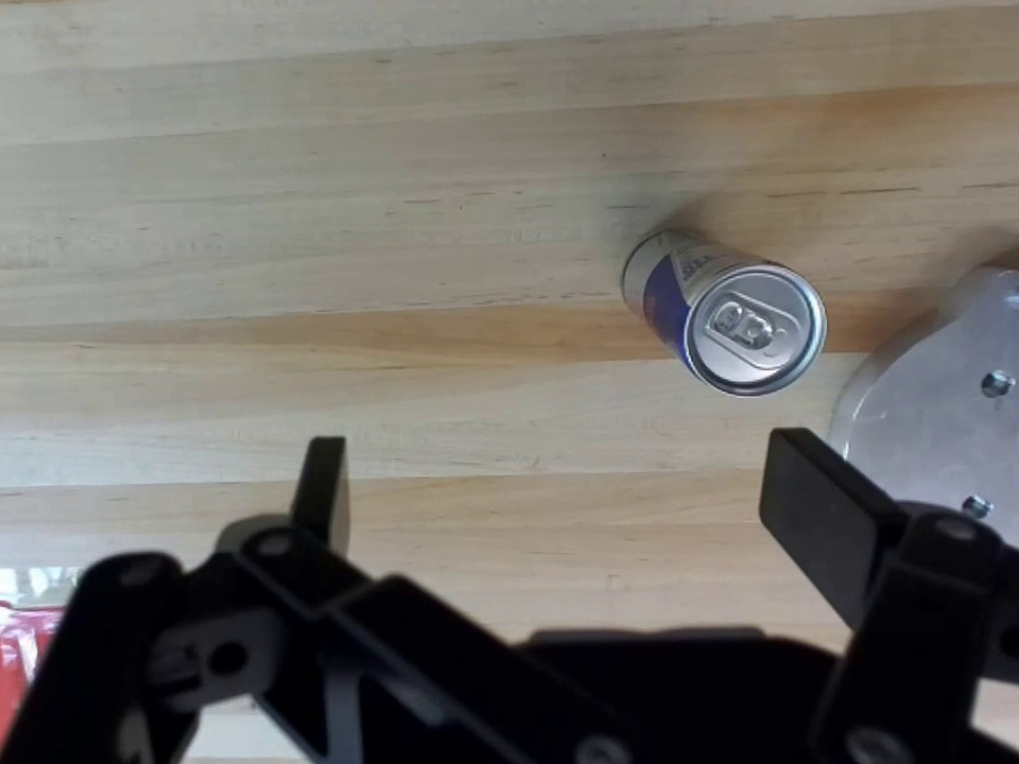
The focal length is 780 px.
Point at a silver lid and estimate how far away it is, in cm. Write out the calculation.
Location: (767, 356)
Endpoints: (707, 379), (805, 281)
Span in the image = √((805 - 707)² + (379 - 281)²) = 139 px
Physical span ≈ 4.9 cm
Depth = focal length × physical span / span in the image = 780 × 4.9 / 139 = 27.5 cm
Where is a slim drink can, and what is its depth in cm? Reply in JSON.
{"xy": [727, 312], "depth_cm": 28.9}
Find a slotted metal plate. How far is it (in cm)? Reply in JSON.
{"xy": [966, 439], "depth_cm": 41.7}
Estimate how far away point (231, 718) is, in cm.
53.9
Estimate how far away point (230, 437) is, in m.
0.476
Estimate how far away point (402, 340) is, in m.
0.449
